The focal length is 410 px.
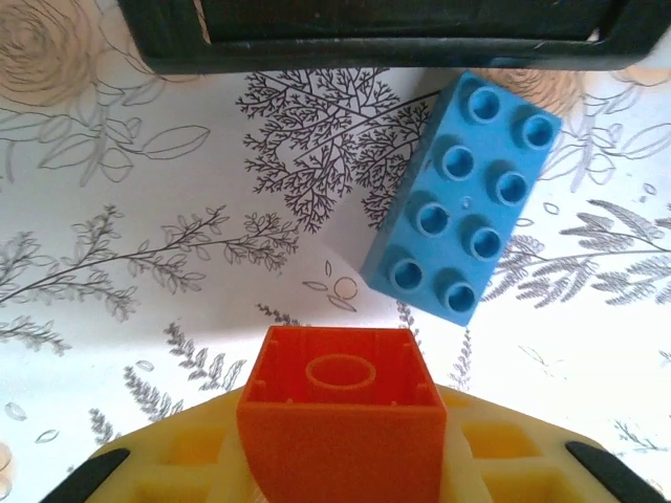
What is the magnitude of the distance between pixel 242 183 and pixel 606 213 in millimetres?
119

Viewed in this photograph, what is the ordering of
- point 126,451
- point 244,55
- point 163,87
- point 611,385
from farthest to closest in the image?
point 611,385 → point 163,87 → point 244,55 → point 126,451

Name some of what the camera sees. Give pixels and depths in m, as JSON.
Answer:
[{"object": "orange brick", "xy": [338, 414], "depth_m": 0.069}, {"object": "black bin", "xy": [377, 47], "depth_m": 0.090}]

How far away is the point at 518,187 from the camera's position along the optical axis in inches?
4.33

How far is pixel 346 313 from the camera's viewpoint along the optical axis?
13.2cm

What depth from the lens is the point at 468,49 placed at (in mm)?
92

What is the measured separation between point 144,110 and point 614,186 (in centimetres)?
15.0

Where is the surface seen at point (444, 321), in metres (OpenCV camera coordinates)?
(0.035, 0.023, 0.134)

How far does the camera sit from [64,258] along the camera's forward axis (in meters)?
0.12

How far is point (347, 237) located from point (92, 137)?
3.19 inches

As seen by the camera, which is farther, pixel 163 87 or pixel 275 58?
pixel 163 87

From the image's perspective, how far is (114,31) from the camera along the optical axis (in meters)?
0.12

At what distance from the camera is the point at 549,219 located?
13.3 cm

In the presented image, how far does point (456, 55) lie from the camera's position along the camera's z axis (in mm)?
93

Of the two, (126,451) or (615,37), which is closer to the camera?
(126,451)

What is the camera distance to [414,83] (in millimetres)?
124

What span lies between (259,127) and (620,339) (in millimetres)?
140

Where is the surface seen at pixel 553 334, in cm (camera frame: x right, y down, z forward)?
(7.3, 2.8, 13.8)
